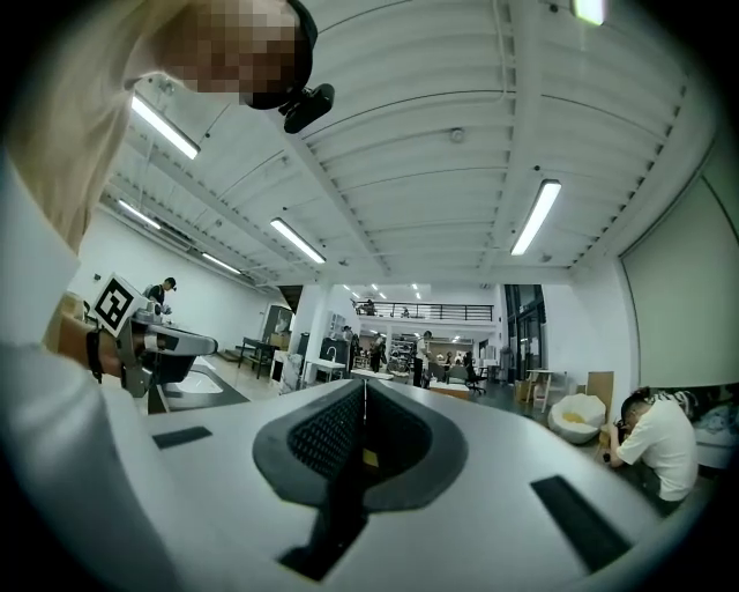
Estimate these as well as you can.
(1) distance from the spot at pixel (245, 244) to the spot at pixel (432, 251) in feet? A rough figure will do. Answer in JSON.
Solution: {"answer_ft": 13}
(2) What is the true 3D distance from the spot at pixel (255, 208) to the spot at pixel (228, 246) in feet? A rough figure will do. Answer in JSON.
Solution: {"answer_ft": 7}
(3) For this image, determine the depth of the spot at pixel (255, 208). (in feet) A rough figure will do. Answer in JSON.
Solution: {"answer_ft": 8}
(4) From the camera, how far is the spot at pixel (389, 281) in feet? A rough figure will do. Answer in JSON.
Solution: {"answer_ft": 12}
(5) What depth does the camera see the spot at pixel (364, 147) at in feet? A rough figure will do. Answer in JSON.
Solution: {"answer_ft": 5}
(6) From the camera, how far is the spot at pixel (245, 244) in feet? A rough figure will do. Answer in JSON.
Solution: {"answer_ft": 11}
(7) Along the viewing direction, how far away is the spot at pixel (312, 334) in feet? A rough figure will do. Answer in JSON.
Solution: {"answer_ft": 13}
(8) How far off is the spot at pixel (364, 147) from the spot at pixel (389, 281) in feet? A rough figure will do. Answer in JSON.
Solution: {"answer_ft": 9}
